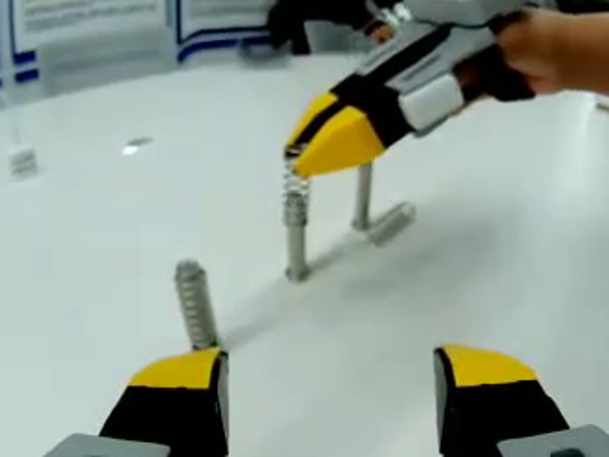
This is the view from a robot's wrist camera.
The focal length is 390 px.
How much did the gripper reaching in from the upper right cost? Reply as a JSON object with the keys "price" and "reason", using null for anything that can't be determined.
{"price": null, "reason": "The photo does not show what the gripper cost."}
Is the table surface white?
Yes, it is white.
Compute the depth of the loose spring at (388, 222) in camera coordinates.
30.2cm
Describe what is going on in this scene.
A gripper with yellow tips reaches in from the upper right and holds a metal coil spring at the top of an upright pin on a white surface. Other springs and another pin are around it, and the yellow-tipped jaws of the camera's own gripper show at the bottom edge. Part of a person's arm and some papers or posters with blue markings are visible in the background.
